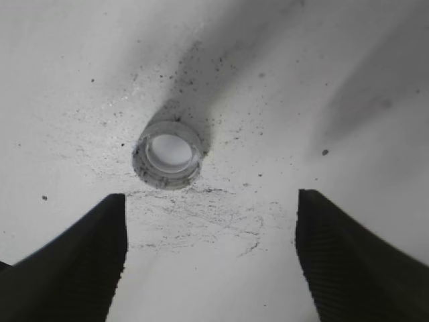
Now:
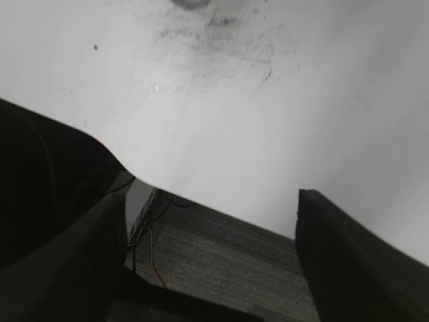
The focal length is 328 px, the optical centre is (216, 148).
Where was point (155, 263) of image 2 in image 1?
hidden
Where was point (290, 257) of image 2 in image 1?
hidden
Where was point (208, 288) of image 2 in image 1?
hidden
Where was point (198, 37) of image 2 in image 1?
[173, 201]
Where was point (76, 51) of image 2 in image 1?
[18, 199]
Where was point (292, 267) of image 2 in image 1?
hidden
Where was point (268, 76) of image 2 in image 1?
[255, 246]
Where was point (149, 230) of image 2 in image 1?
hidden
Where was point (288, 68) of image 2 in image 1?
[280, 242]
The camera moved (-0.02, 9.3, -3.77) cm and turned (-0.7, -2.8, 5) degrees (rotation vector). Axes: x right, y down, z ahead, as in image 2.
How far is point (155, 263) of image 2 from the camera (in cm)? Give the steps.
Same point in image 1: hidden, so can't triangulate
Depth by eye ≈ 126.5 cm
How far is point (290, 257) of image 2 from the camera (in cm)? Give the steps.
Same point in image 1: hidden, so can't triangulate
Depth by eye ≈ 119.3 cm
